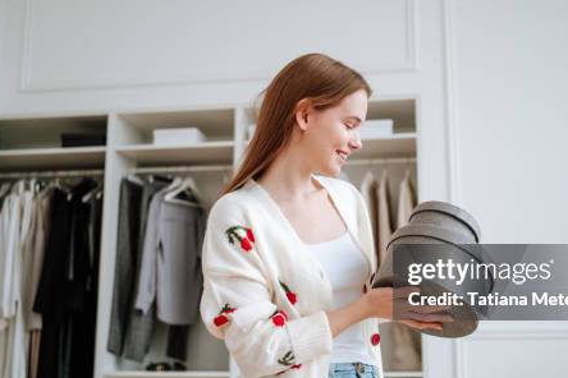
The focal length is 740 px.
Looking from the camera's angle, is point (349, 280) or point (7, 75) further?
point (7, 75)

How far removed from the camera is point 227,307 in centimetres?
123

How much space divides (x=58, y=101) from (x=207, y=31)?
86 cm

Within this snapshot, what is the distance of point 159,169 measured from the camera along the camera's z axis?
3975 millimetres

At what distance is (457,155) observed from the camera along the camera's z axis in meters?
3.41

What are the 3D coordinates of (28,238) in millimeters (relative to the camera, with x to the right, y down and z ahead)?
(-1276, 247, 3753)

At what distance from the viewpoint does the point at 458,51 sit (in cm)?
355

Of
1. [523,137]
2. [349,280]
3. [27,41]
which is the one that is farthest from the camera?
[27,41]

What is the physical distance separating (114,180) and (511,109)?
197 centimetres

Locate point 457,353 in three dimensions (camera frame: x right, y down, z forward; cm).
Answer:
(76, 72, 318)

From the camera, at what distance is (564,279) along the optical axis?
2.98 m

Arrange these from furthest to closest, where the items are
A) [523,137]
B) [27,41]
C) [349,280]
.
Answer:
1. [27,41]
2. [523,137]
3. [349,280]

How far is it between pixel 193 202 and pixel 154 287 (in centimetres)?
50

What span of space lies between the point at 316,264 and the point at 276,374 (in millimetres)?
198

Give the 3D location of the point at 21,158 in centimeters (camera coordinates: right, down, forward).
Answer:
(-138, -16, 396)

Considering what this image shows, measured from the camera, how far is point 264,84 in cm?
367

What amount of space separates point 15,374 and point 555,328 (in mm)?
2497

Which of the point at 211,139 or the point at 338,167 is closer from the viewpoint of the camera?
the point at 338,167

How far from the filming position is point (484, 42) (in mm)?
3544

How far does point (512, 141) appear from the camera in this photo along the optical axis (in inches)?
134

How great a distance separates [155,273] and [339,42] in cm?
145

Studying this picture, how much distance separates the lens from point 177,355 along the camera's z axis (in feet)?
12.1

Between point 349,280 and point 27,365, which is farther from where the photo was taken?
point 27,365
